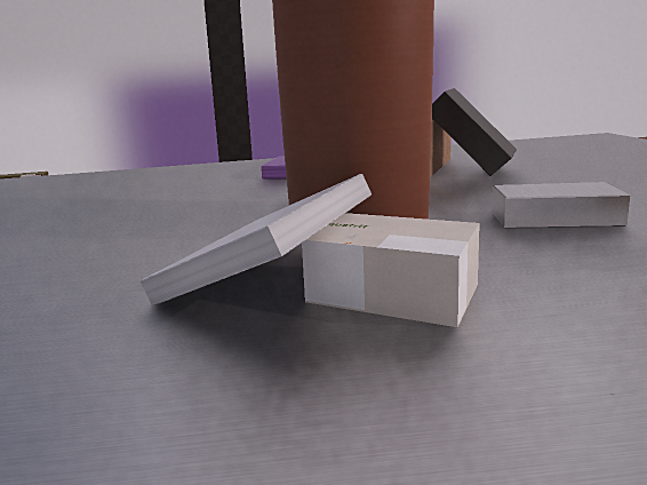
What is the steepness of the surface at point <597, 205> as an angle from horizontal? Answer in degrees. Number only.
90
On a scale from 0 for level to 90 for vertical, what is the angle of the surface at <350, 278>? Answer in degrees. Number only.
90
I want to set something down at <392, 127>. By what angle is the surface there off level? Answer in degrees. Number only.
89
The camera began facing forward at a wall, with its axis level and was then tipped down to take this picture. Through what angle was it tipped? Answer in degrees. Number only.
18
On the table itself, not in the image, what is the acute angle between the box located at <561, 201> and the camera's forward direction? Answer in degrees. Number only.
85
